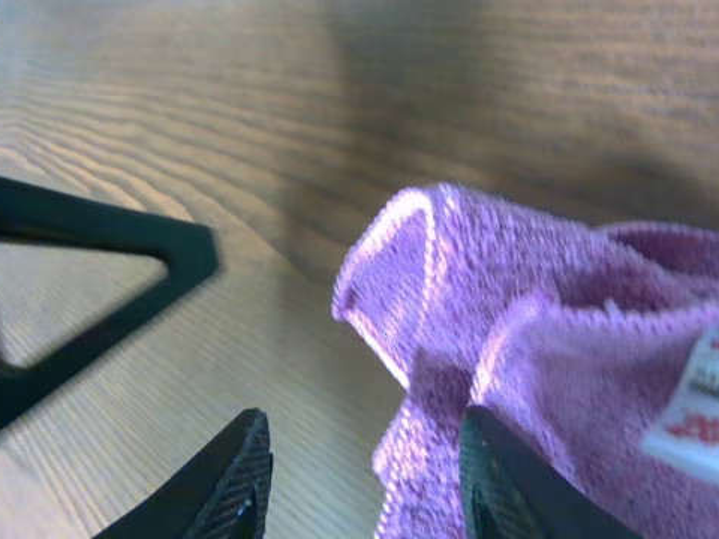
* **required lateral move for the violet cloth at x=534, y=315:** Right.
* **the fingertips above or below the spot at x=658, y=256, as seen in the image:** Below.
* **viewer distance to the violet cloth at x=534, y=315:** 10.2 cm.
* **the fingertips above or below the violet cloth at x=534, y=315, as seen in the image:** Below.
